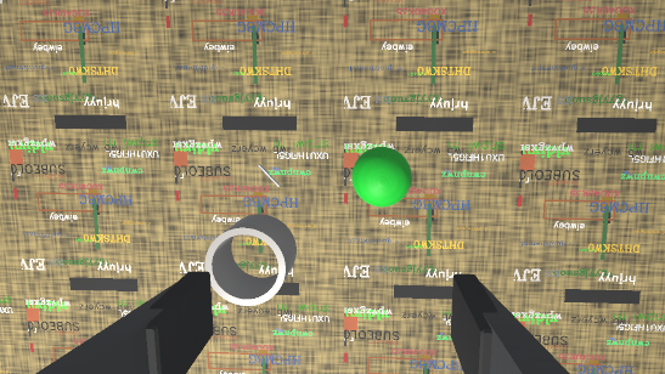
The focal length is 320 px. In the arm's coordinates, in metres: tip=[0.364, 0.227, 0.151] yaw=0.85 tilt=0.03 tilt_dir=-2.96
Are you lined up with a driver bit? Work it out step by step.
Driver bit: pixel (269, 176)
Where the gripper would land: (365, 164)
Gap right in the picture ≈ -0.121 m
Gap up in the picture ≈ -0.025 m
Picture right, in the arm's axes = (cos(yaw), sin(yaw)) = (cos(0.85), sin(0.85)) = (0.660, 0.751)
Picture up, in the arm's axes = (-sin(yaw), cos(yaw)) = (-0.751, 0.660)
Move = gap right * picture right + gap up * picture up = -0.121 * (0.660, 0.751) + (-0.025) * (-0.751, 0.660) = (-0.061, -0.107) m
Goal = tip + move = (0.364, 0.227) + (-0.061, -0.107) = (0.303, 0.120) m
Length of the move = sqrt((-0.061)^2 + (-0.107)^2) = 0.123 m
Lined up (within 0.02 m)? 0.123 >= 0.02, so no
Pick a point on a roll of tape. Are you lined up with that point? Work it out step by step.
Roll of tape: pixel (237, 278)
Where the gripper would land: (365, 164)
Gap right in the picture ≈ -0.158 m
Gap up in the picture ≈ -0.149 m
Picture right, in the arm's axes = (cos(yaw), sin(yaw)) = (cos(0.85), sin(0.85)) = (0.660, 0.751)
Picture up, in the arm's axes = (-sin(yaw), cos(yaw)) = (-0.751, 0.660)
Move = gap right * picture right + gap up * picture up = -0.158 * (0.660, 0.751) + (-0.149) * (-0.751, 0.660) = (0.008, -0.217) m
Goal = tip + move = (0.364, 0.227) + (0.008, -0.217) = (0.372, 0.010) m
Length of the move = sqrt(0.008^2 + (-0.217)^2) = 0.217 m
Lined up (within 0.02 m)? 0.217 >= 0.02, so no
